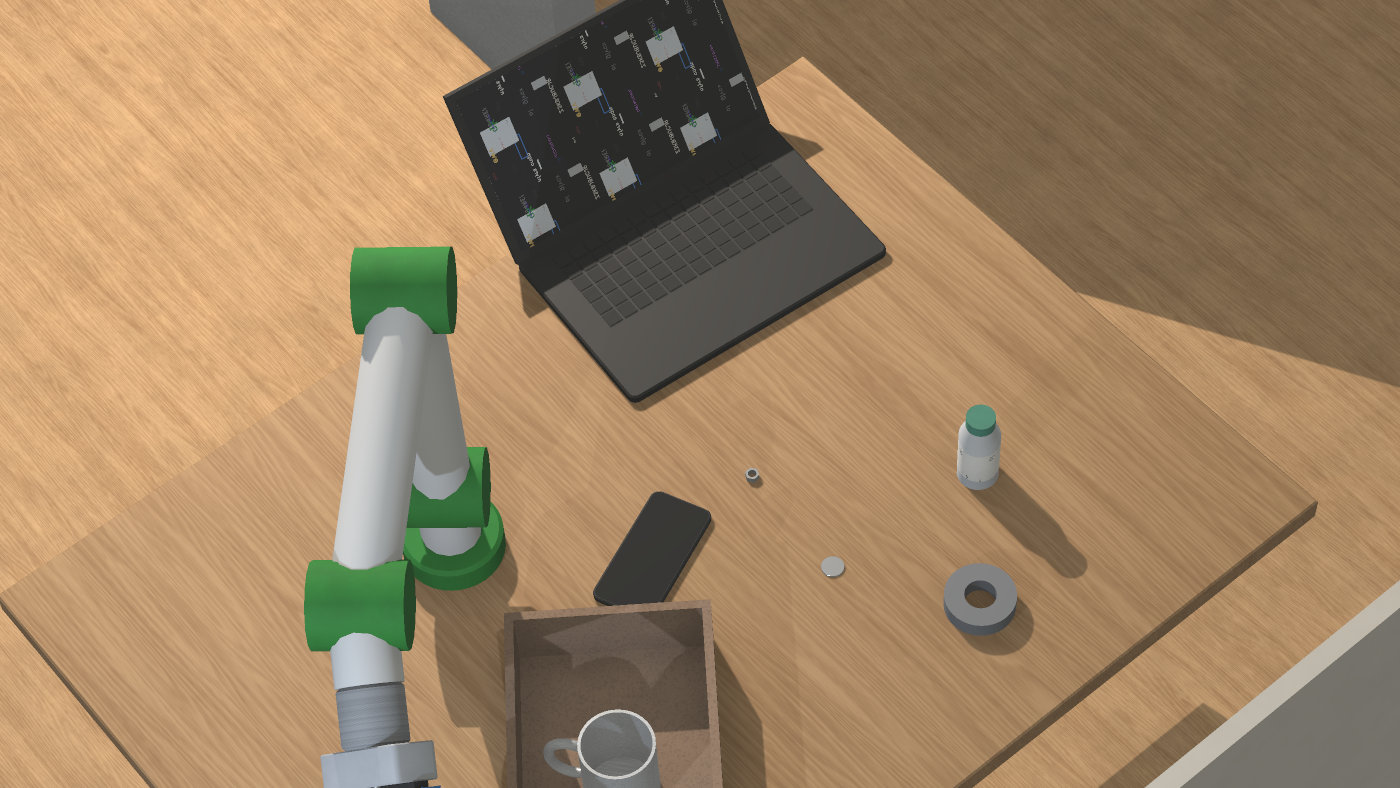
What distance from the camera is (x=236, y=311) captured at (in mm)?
4279

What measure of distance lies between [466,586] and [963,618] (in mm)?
494

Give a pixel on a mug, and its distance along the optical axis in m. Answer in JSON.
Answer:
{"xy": [611, 752], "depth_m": 2.982}

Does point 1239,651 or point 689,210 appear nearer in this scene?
point 689,210

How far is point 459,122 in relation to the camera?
326.1 cm

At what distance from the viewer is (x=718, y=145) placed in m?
3.408

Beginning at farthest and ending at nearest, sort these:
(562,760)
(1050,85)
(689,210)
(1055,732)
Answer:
(1050,85)
(1055,732)
(689,210)
(562,760)

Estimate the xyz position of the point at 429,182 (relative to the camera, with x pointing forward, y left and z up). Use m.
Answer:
(4.394, 0.381, 0.298)

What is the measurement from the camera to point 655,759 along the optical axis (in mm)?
2908

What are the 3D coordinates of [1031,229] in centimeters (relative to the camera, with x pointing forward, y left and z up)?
(430.4, -45.7, 22.7)

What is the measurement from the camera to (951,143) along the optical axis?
439.7 cm

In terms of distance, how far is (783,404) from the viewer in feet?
10.591

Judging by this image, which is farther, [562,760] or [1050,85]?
[1050,85]

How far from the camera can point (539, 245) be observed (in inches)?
131.40

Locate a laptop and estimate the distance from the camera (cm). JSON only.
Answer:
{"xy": [653, 189], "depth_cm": 338.2}

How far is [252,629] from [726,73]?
805 mm

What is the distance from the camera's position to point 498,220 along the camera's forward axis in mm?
3310

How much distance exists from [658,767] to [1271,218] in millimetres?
1696

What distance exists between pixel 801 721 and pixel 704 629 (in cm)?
13.3
